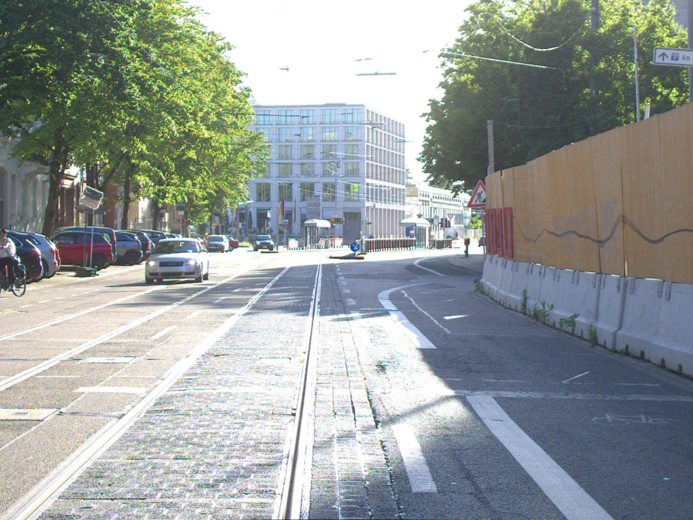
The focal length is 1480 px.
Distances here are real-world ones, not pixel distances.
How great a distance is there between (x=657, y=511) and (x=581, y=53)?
4547 centimetres

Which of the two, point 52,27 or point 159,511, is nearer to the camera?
point 159,511

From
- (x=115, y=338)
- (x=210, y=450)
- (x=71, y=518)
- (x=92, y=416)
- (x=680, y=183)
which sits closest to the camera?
(x=71, y=518)

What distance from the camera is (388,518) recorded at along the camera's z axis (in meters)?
7.90

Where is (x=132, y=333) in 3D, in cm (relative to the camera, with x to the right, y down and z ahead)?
(-309, 106, 2146)

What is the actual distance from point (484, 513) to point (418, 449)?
239cm

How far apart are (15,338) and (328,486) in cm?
1253

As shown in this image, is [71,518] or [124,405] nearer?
[71,518]

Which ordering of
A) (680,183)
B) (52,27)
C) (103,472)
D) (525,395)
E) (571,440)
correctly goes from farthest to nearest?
(52,27) > (680,183) > (525,395) > (571,440) > (103,472)

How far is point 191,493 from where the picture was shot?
8494mm

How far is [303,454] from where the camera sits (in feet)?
33.5

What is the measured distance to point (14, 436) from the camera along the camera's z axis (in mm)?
10773

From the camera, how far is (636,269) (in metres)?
20.0

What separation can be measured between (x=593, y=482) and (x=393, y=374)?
6711mm

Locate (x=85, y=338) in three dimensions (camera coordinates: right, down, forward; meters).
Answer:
(-3.61, 1.07, 20.52)

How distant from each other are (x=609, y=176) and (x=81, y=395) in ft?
35.6

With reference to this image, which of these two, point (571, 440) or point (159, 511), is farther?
point (571, 440)

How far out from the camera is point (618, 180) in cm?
2116

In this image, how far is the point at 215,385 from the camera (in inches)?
568

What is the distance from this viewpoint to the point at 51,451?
10.2m

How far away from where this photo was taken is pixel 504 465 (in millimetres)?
9672

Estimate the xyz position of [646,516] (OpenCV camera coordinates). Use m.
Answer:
(1.63, 1.38, 8.06)

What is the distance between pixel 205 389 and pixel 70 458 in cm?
419
